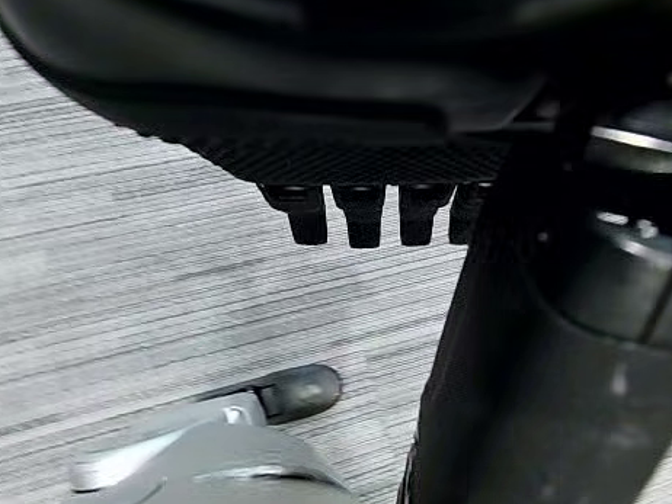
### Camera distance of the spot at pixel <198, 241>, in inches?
25.4

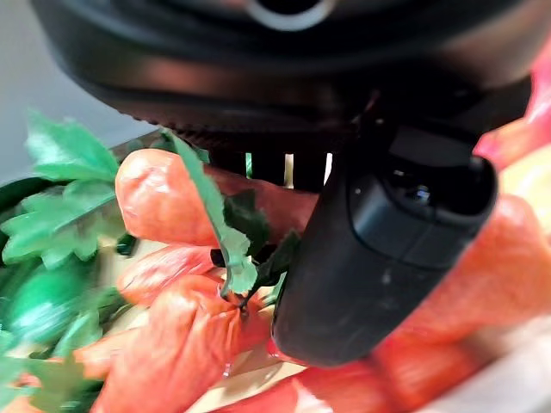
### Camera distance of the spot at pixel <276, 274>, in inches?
4.0

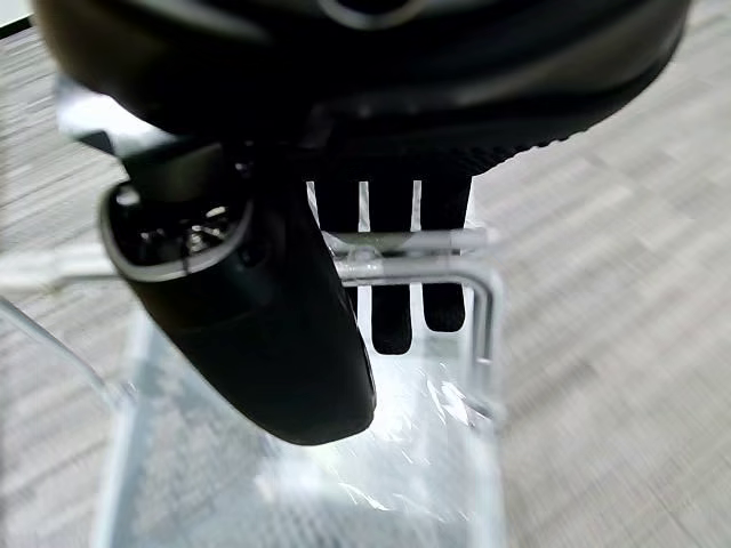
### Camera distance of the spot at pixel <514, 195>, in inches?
32.9

